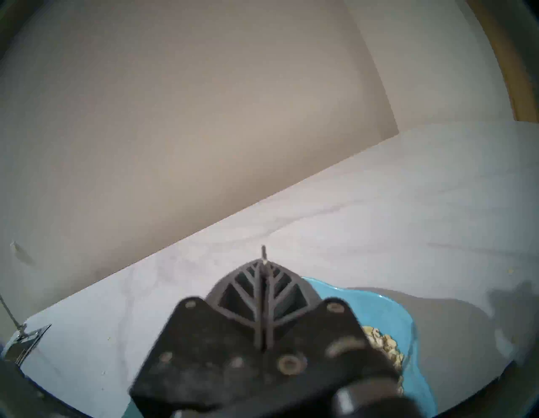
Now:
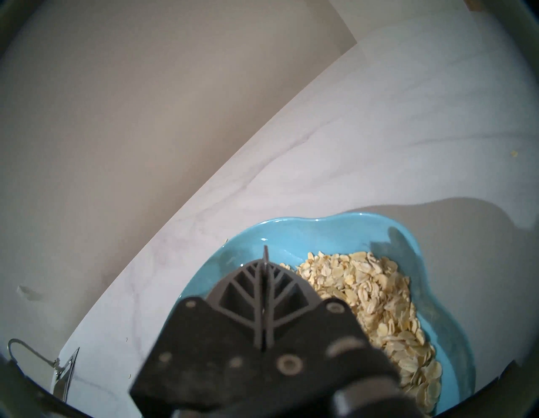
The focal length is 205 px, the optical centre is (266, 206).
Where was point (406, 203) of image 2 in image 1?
[414, 294]
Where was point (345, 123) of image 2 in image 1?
[374, 206]
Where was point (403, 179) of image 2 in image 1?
[415, 272]
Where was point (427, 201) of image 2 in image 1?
[432, 296]
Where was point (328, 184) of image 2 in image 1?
[348, 258]
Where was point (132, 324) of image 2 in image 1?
[119, 326]
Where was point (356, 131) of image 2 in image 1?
[383, 218]
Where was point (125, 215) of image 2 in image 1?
[144, 221]
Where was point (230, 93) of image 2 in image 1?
[275, 146]
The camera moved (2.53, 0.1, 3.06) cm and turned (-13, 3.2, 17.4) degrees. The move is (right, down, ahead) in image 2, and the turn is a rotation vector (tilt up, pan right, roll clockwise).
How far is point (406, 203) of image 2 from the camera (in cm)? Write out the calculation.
In image 1: (414, 294)
Lens distortion: too large to triangulate
Depth ≈ 15.9 cm
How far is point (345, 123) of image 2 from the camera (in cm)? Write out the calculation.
In image 1: (374, 206)
Lens distortion: small
With the camera's turn undone = (374, 206) rotated by (13, -3.2, -17.4) degrees = (352, 128)
Disparity in x = 352 − 345 = 7 px, too small to triangulate
Depth ≈ 32.6 cm
